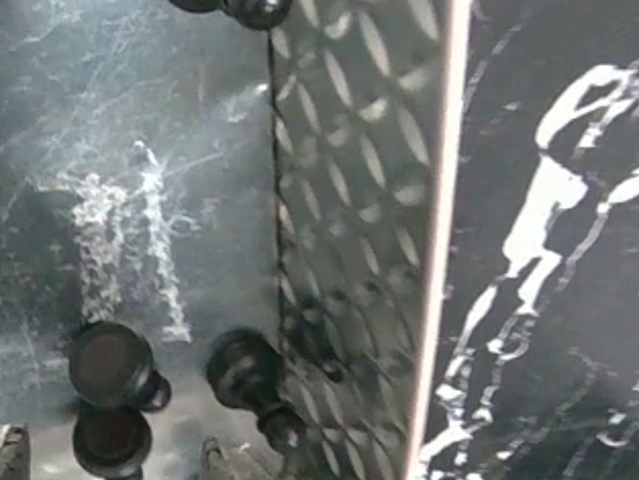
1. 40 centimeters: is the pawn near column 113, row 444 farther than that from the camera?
nope
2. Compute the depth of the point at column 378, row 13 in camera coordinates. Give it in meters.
about 0.116 meters
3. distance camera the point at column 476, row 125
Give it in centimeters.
about 19.0 centimeters
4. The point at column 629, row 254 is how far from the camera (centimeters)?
about 24.7 centimeters
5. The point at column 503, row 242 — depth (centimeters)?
about 21.6 centimeters
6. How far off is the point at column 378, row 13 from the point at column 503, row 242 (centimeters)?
about 10.9 centimeters
